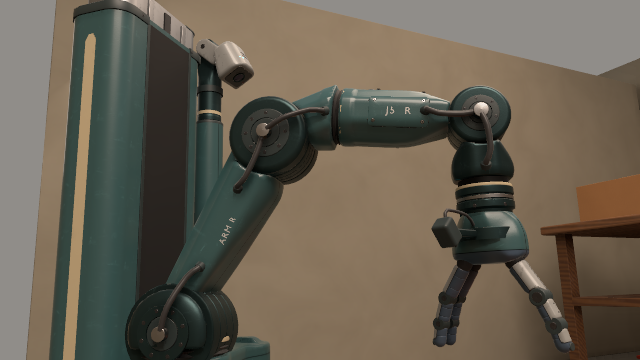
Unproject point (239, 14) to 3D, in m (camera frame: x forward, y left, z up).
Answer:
(2.648, 0.411, 0.846)

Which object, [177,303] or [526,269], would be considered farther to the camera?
[177,303]

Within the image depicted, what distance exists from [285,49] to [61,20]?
41.59 inches

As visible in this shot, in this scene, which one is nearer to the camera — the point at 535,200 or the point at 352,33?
the point at 352,33

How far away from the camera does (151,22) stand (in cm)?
80.7

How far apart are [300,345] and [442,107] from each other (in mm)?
2098

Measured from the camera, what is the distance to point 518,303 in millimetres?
3123

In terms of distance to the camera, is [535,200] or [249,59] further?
[535,200]

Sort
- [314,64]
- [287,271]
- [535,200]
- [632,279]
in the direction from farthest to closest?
[632,279] > [535,200] > [314,64] > [287,271]

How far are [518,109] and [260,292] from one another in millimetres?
2154

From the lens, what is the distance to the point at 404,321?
273.6 cm

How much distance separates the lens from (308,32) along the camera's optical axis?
2.818 m

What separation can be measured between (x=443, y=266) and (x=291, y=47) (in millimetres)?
1472

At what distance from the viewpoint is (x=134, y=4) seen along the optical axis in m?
0.778

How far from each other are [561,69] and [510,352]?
80.56 inches

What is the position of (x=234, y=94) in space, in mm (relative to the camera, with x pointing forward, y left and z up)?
(2549, 421, 421)

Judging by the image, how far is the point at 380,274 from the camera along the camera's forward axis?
2.726m

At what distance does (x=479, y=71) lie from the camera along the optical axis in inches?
132.27

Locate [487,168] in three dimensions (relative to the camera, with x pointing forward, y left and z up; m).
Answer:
(0.526, -0.170, 0.012)

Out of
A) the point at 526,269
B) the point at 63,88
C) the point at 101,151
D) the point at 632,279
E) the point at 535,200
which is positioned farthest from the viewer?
the point at 632,279

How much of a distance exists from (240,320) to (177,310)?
6.193 ft

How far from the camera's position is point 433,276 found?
9.442 feet

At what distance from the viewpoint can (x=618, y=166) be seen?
3828 millimetres
